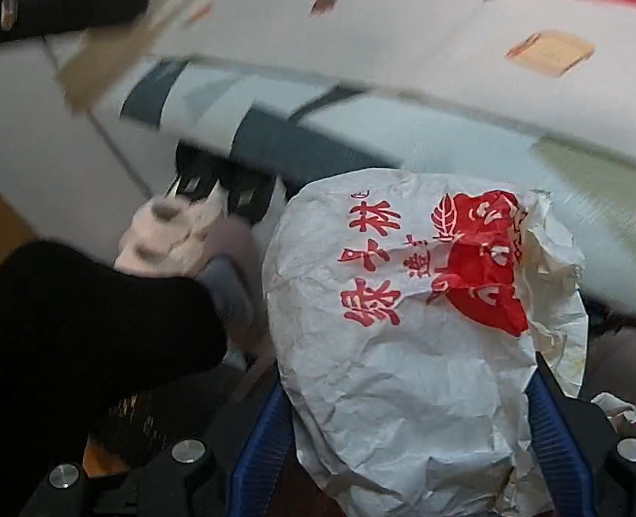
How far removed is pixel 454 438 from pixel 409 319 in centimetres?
2.9

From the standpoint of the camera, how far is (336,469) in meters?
0.09

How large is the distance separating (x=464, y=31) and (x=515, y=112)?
3.69 inches

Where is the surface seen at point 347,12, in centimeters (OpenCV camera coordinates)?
(1.5, -19.2, 31.4)

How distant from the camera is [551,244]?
0.10 m

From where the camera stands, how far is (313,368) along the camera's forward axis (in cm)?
9.7

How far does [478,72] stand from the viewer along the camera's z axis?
221 mm

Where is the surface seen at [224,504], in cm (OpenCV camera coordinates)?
(-1.8, 4.2, 6.9)

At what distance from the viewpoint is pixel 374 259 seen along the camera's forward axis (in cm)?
10.7

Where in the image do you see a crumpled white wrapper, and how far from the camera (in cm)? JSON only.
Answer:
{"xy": [418, 355], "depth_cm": 9.7}

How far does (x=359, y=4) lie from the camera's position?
31.7 cm

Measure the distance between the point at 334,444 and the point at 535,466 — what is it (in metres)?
0.05

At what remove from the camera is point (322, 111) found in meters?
0.24

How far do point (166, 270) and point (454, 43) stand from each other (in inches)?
30.24

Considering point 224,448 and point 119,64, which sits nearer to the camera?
point 224,448

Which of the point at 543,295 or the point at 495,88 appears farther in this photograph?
the point at 495,88

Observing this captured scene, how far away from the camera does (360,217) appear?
0.392 feet

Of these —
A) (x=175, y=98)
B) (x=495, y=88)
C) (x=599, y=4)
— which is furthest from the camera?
(x=175, y=98)
